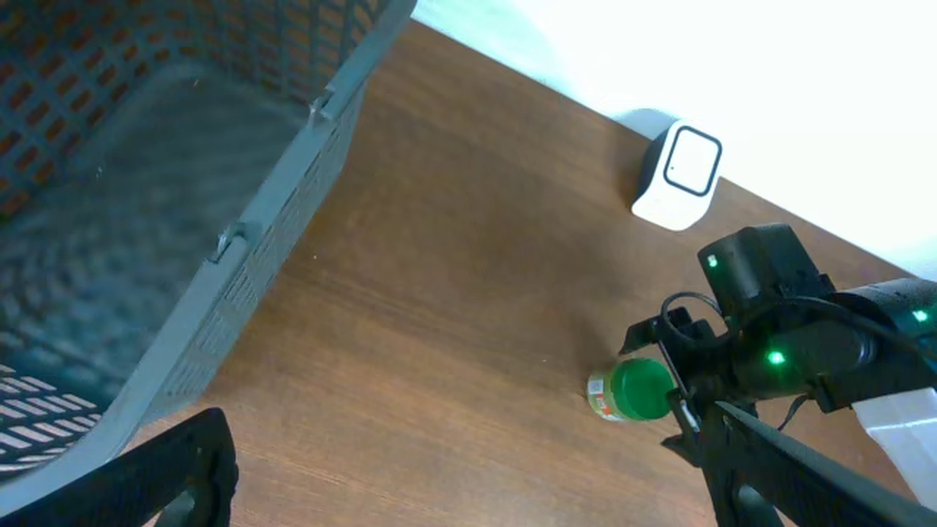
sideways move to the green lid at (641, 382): Right by 6.8 in
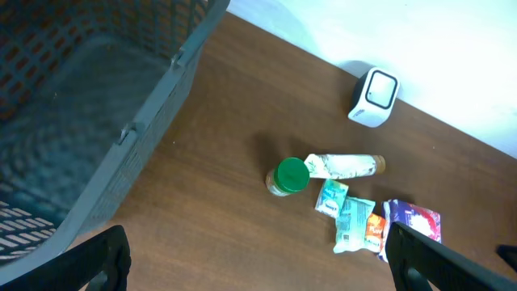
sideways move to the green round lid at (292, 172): Right by 2.4 in
